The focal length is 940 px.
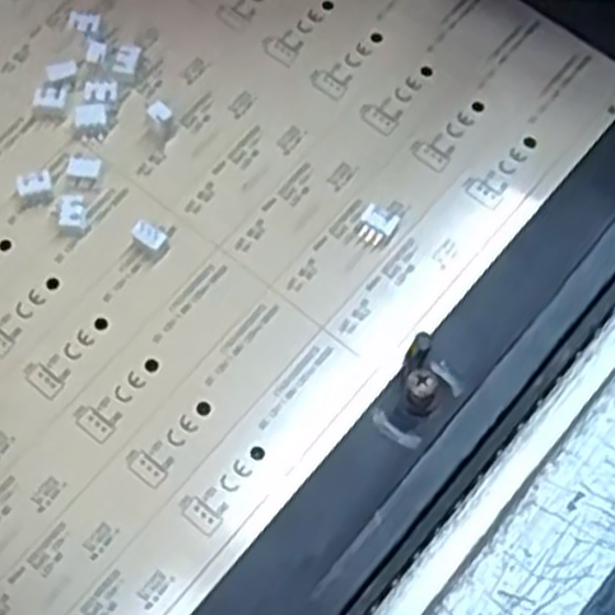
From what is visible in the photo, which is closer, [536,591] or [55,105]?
[536,591]

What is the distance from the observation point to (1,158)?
11.55 inches

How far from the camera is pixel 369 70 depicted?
0.313 meters

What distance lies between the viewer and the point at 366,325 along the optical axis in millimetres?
279

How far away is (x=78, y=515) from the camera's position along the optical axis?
0.251 metres

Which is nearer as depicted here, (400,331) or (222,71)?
(400,331)

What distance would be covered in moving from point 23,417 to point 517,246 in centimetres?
15.5

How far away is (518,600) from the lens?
24.0cm

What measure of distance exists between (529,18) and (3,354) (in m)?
0.198

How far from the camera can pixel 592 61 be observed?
0.319 meters

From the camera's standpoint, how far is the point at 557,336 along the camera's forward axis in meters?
0.271

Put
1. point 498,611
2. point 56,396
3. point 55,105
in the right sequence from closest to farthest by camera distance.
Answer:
point 498,611 → point 56,396 → point 55,105

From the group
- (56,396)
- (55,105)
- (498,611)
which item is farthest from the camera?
(55,105)

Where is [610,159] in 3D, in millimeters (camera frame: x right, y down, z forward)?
(93, -45, 307)

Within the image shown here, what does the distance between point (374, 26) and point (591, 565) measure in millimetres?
183

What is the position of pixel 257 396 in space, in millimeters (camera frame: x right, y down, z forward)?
(-14, 26, 269)

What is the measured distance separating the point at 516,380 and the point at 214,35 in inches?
5.86

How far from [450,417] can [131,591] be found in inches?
3.99

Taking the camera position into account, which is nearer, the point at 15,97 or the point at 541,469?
the point at 541,469

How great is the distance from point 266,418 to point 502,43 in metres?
0.147

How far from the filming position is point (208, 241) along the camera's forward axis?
0.287 meters

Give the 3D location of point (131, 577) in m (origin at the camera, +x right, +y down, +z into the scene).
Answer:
(-0.047, 0.073, 0.246)

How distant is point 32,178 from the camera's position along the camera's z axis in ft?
0.934
